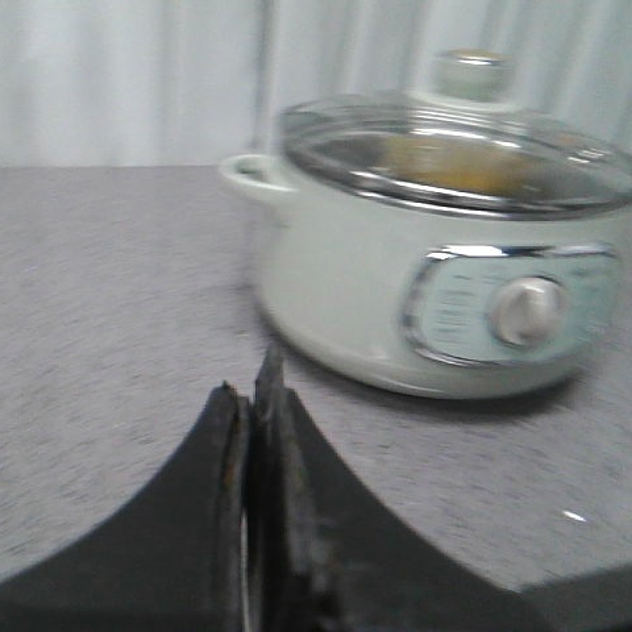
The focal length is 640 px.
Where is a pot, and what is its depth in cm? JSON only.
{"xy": [441, 256], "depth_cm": 34.3}
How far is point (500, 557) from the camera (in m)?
0.308
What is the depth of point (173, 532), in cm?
7.1
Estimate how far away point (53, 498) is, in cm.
32.8
